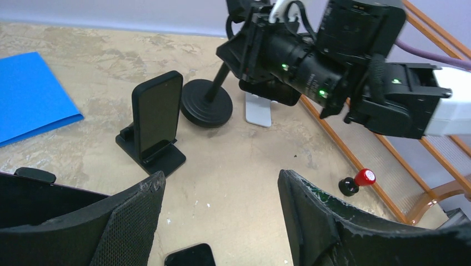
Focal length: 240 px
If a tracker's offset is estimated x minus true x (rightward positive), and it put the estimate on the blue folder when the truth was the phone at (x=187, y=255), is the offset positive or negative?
Negative
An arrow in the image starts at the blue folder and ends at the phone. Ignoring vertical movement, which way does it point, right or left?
Right
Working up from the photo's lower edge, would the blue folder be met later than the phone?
Yes
